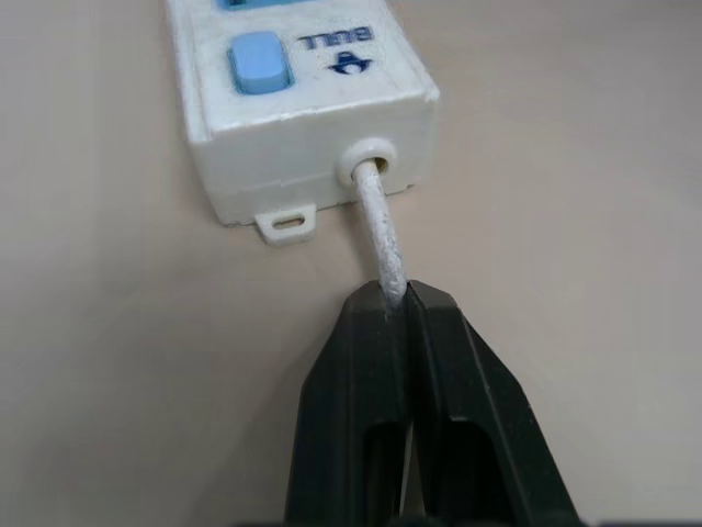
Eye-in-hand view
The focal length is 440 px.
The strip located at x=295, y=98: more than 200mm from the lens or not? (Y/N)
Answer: N.
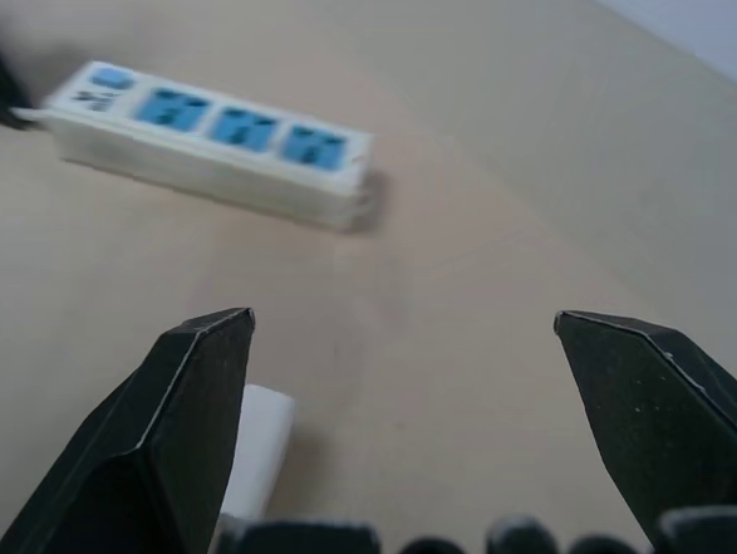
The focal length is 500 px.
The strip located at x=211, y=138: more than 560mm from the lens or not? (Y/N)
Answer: N.
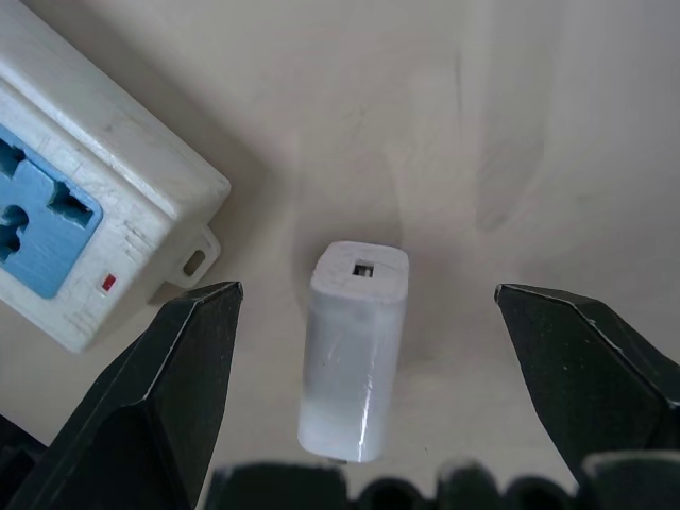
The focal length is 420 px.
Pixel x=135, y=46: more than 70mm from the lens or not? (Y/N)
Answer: Y.
